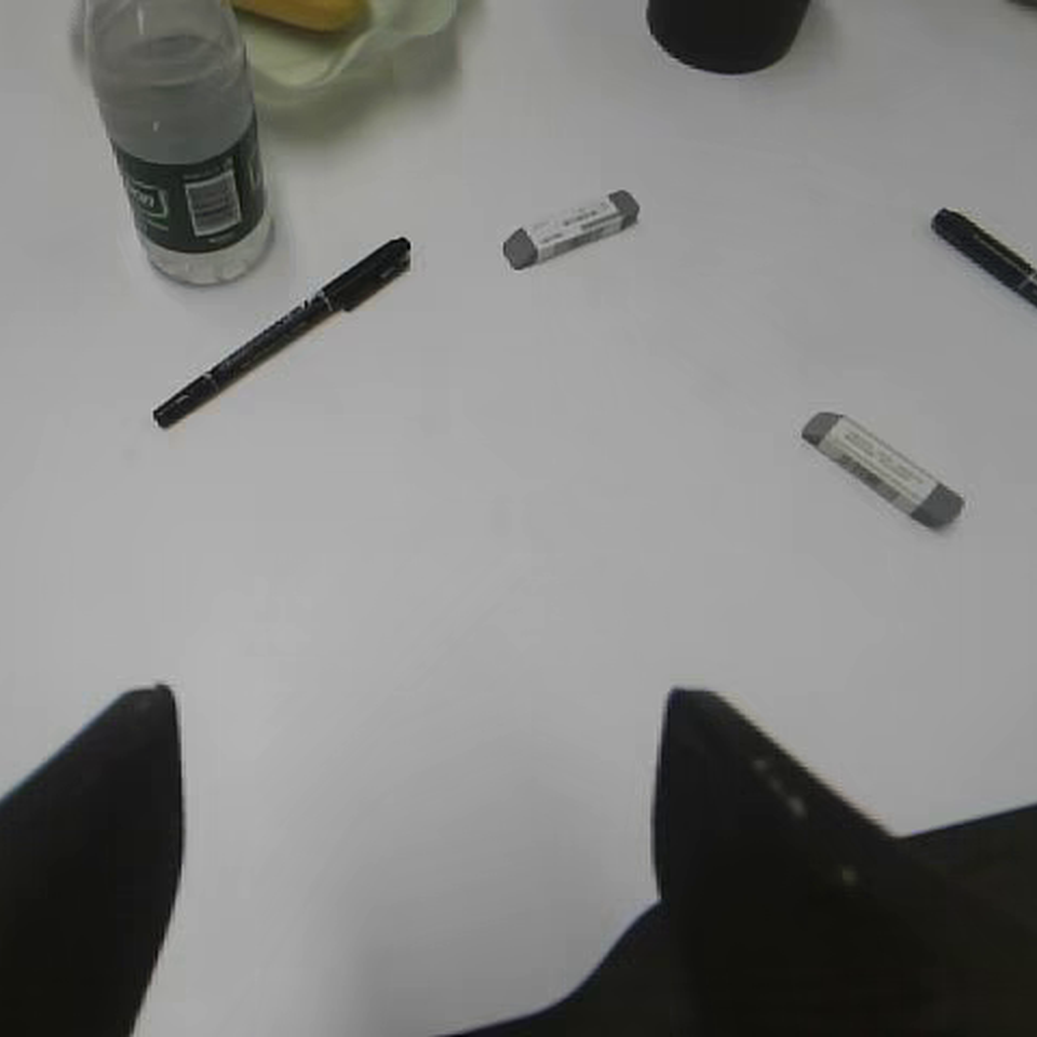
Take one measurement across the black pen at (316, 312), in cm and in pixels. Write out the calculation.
True size: about 13.8 cm
Edges: (158, 424), (409, 248)
Apparent size = sqrt((409 - 158)^2 + (424 - 248)^2) = 307 px
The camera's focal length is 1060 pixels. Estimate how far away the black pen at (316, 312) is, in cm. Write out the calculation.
Distance = focal length * true size / apparent size = 1060 * 13.8 / 307 = 47.6 cm
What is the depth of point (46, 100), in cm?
52.9
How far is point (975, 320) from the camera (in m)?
0.479
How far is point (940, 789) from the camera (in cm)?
38.5
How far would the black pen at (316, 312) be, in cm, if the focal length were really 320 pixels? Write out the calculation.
Distance = focal length * true size / apparent size = 320 * 13.8 / 307 = 14.4 cm
